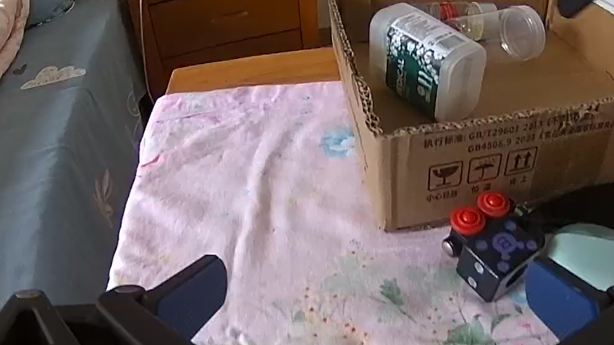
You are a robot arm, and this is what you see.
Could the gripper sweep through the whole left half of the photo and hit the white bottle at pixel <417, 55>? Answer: No.
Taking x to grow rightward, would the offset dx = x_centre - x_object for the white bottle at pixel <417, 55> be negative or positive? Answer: Negative.
